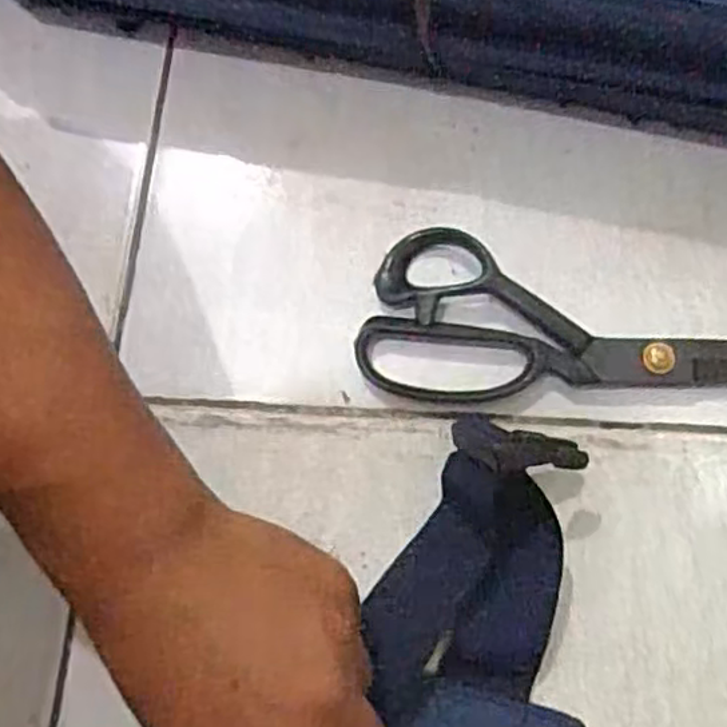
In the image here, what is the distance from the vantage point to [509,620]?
35.2 cm

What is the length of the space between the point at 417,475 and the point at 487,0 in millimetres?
205

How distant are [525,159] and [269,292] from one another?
5.64 inches

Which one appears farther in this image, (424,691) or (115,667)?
(424,691)

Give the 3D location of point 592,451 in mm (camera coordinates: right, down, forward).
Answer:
(103, 38, 373)

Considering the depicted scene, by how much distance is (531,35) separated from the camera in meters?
0.371

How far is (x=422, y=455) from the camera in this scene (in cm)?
37.7

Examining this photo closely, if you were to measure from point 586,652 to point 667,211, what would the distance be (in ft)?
0.686

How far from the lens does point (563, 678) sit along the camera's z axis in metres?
0.345

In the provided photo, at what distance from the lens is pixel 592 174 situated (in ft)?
1.360

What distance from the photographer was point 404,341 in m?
0.389

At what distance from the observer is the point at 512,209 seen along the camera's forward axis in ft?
1.362

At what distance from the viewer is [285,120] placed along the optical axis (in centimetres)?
43.1

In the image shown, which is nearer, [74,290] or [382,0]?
[74,290]

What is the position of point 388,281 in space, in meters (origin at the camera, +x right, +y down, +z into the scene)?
(0.013, -0.039, 0.393)

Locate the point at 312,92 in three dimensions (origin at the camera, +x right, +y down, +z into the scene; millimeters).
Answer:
(-24, -139, 435)

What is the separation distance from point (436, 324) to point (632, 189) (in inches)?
4.82

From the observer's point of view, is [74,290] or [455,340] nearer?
[74,290]

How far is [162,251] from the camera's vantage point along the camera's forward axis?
0.420 metres

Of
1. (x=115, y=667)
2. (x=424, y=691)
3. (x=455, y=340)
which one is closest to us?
(x=115, y=667)

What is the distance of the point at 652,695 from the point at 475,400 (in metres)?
0.141

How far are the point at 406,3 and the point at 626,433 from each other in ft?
0.696

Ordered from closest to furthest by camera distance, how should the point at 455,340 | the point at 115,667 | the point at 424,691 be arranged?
the point at 115,667, the point at 424,691, the point at 455,340
